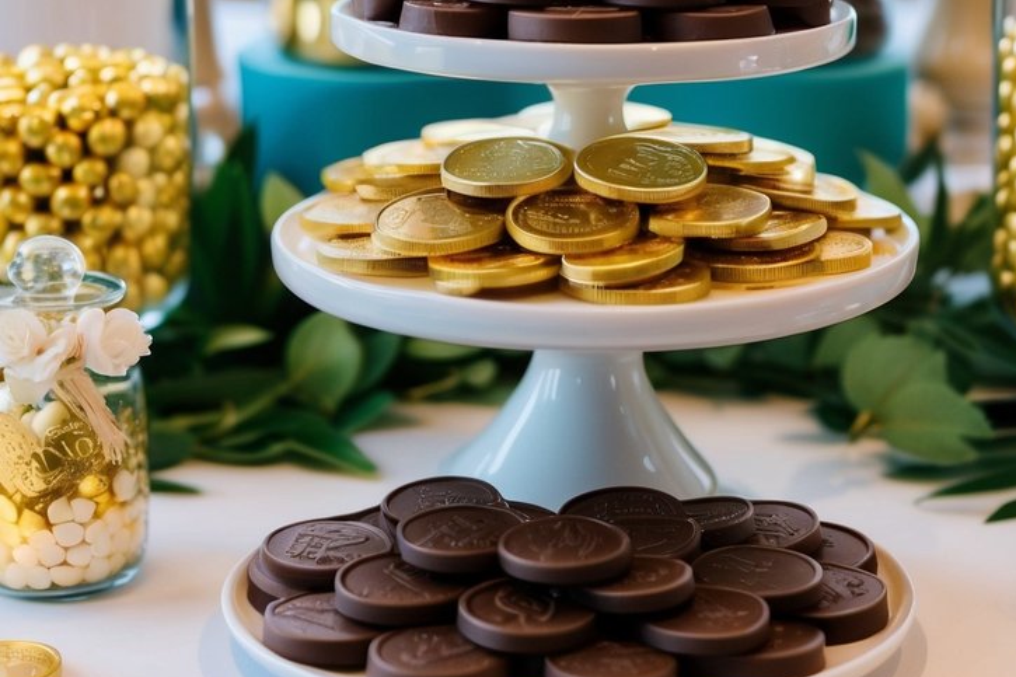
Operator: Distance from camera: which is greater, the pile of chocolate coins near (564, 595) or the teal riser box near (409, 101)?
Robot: The farther one is the teal riser box.
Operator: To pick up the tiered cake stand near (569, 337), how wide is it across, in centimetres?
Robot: Something like 22.8 centimetres.
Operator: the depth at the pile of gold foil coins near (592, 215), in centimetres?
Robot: About 118.2 centimetres from the camera.
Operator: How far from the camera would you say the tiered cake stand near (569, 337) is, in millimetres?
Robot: Close to 1138 millimetres.
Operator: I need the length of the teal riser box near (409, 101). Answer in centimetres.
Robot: Roughly 32.3 centimetres.
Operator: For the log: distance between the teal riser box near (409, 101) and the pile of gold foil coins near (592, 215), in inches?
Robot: It's about 14.0 inches.
